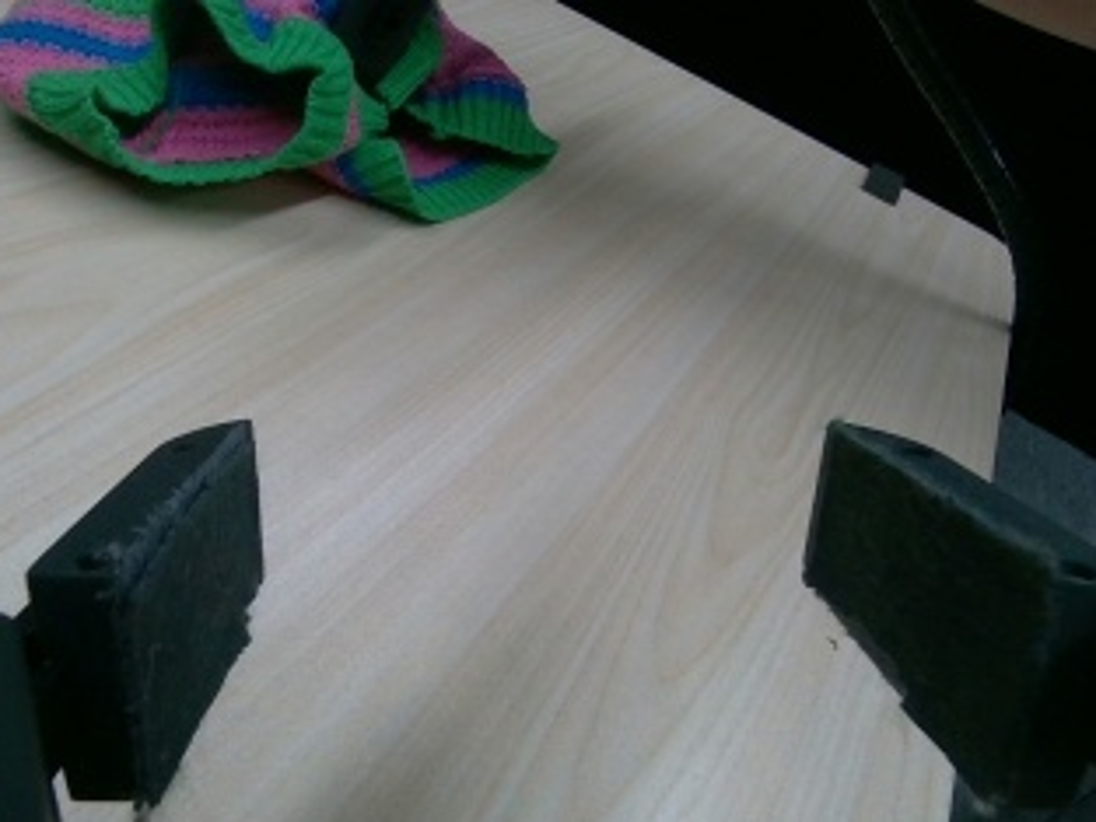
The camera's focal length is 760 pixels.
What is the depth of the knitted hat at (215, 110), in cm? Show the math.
Physical size ≈ 17.6 cm
Edges: (15, 110), (526, 110)
Size in pixels = 526 − 15 = 511 px
Distance from the camera = focal length × physical size ÷ size in pixels = 760 × 17.6 ÷ 511 = 26.2 cm
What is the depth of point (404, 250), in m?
0.258
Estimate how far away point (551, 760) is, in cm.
15.3
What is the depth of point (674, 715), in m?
0.168
